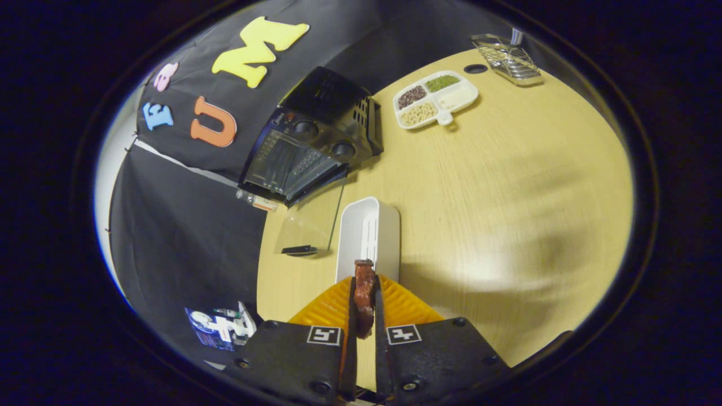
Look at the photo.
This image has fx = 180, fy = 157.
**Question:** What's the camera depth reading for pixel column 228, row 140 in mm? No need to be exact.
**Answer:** 633

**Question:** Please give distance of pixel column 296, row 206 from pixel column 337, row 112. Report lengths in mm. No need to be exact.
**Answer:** 359

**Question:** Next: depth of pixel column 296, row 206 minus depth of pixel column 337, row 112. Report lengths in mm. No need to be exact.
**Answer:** 262

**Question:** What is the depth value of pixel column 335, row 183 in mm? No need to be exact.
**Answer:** 401

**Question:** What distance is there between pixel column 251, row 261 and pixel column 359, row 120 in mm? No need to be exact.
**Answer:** 1047

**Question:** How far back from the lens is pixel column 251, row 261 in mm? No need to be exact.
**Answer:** 873

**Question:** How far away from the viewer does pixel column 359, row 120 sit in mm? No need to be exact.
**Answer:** 300

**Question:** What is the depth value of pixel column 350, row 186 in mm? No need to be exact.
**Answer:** 361

